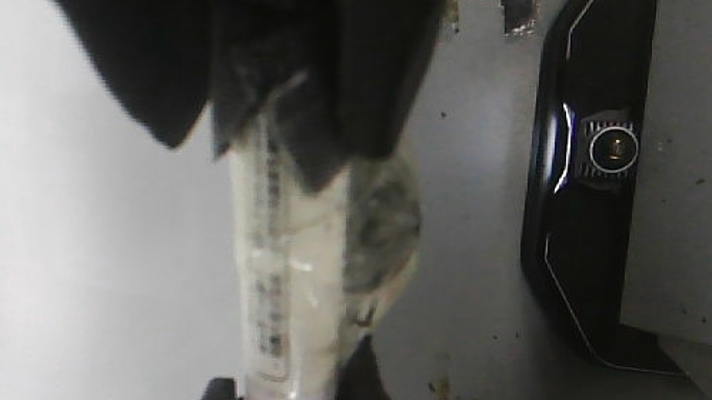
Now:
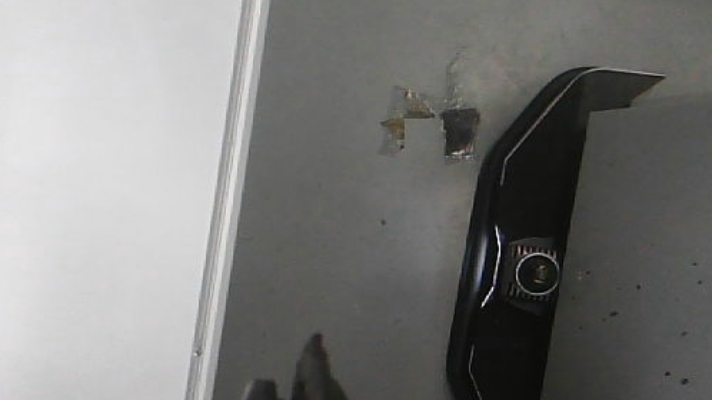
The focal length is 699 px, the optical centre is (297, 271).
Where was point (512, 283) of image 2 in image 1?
[586, 163]
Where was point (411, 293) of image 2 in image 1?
[478, 186]
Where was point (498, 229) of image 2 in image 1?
[567, 106]
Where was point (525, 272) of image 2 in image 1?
[600, 149]
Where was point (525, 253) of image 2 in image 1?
[598, 129]
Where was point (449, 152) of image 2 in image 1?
[509, 29]
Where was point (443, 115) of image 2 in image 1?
out of view
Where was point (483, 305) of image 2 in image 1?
[557, 189]
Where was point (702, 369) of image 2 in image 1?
out of view
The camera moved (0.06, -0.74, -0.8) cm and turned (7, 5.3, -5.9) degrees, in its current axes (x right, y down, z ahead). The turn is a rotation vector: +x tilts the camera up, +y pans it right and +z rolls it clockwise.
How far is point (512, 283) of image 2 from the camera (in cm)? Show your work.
In image 1: (586, 163)
Lens distortion: small
Without the rotation = (586, 163) rotated by (-7, -5.3, 5.9) degrees = (516, 277)
Shift in y = 277 − 283 = -6 px, too small to triangulate
Depth ≈ 86.4 cm
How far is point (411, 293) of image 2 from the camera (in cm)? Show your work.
In image 1: (478, 186)
Lens distortion: small
Without the rotation = (478, 186) rotated by (-7, -5.3, 5.9) degrees = (413, 288)
Shift in y = 288 − 293 = -5 px, too small to triangulate
Depth ≈ 100.5 cm
